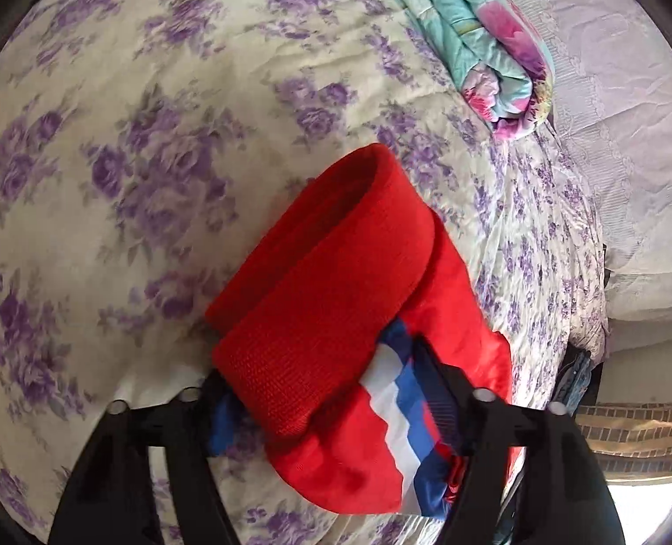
point column 308, row 73 or point column 427, row 184 farther away	Point column 427, row 184
point column 381, row 93 or point column 221, row 142 farther away	Point column 381, row 93
point column 179, row 84 or point column 306, row 118 farther away	Point column 306, row 118
